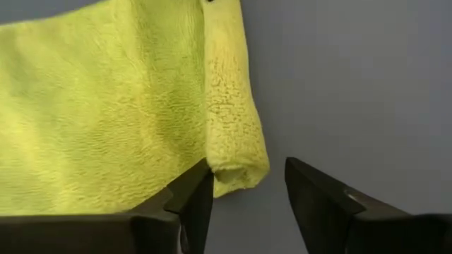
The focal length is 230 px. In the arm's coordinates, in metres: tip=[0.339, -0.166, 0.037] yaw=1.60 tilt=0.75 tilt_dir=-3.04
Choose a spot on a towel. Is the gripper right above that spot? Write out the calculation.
Towel: pixel (128, 104)
Spot straight below the gripper: (248, 184)
Gap right in the picture: about -0.076 m
Gap up in the picture: about 0.047 m
Picture right, in the arm's axes = (cos(yaw), sin(yaw)) = (cos(1.60), sin(1.60)) = (-0.029, 1.000)
Picture up, in the arm's axes = (-sin(yaw), cos(yaw)) = (-1.000, -0.029)
Move = gap right * picture right + gap up * picture up = -0.076 * (-0.029, 1.000) + 0.047 * (-1.000, -0.029) = (-0.045, -0.077) m
New position = tip + move = (0.339, -0.166) + (-0.045, -0.077) = (0.294, -0.243) m
Length of the move = sqrt((-0.045)^2 + (-0.077)^2) = 0.089 m
Lined up (within 0.02 m)? 0.089 >= 0.02, so no
